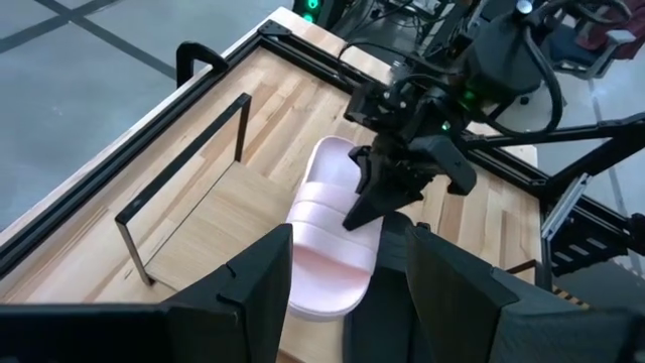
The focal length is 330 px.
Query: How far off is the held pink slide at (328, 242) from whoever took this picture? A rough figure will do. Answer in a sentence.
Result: The camera is 331 mm from the held pink slide at (328, 242).
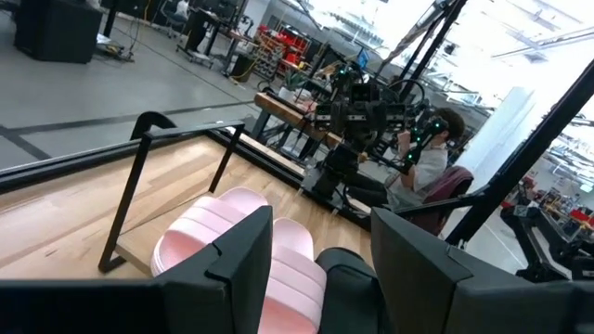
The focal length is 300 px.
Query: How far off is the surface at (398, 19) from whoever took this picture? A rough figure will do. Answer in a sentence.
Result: The camera is 4539 mm from the surface at (398, 19).
